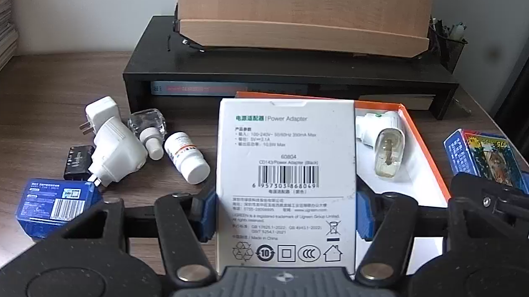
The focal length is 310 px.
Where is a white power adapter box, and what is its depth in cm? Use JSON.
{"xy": [287, 154], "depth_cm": 12.2}
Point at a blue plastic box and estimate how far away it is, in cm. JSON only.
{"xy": [50, 203], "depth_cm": 22.8}
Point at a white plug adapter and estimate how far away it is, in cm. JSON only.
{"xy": [103, 109], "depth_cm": 33.7}
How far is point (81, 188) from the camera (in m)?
0.252
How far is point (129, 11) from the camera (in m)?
0.498
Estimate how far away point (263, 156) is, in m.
0.121
